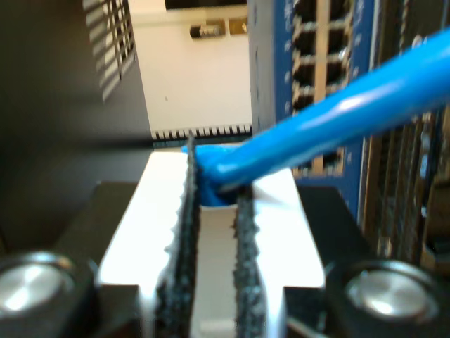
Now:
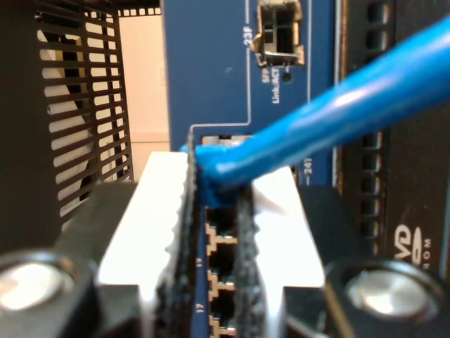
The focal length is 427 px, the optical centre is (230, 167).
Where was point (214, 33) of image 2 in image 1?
out of view
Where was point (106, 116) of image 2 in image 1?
out of view
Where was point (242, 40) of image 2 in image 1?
out of view
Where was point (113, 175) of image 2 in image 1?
[131, 57]
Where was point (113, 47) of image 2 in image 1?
out of view
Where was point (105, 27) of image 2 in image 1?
out of view
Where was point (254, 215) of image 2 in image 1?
moved
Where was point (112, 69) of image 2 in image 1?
out of view
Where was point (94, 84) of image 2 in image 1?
out of view
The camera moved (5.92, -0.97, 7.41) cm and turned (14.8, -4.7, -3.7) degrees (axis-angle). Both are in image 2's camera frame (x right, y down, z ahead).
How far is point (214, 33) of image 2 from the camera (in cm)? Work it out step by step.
Match in image 1: out of view, so can't triangulate
Estimated depth ~ 11.6 cm
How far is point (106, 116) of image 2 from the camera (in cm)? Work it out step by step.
Match in image 1: out of view, so can't triangulate
Estimated depth ~ 46.5 cm
